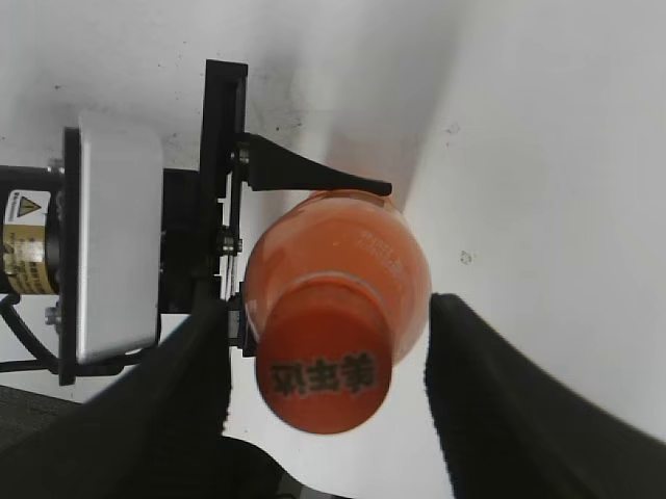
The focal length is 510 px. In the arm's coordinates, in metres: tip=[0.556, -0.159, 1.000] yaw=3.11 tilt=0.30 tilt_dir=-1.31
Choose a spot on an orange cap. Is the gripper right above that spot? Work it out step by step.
Orange cap: at (325, 368)
Where the gripper would land: (330, 337)
Gap right in the image ≈ 0.000 m
Gap up in the image ≈ 0.002 m
Image right, in the arm's axes = (cos(yaw), sin(yaw)) = (cos(3.11), sin(3.11)) = (-1.000, 0.032)
Image up, in the arm's axes = (-sin(yaw), cos(yaw)) = (-0.032, -1.000)
Move = gap right × image right + gap up × image up = 0.000 × (-1.000, 0.032) + 0.002 × (-0.032, -1.000) = (0.000, -0.002) m
New position = tip + move = (0.556, -0.159) + (0.000, -0.002) = (0.556, -0.161) m
Distance to move = √(0.000² + (-0.002)²) = 0.002 m
Lined up (within 0.02 m)? 0.002 < 0.02, so yes
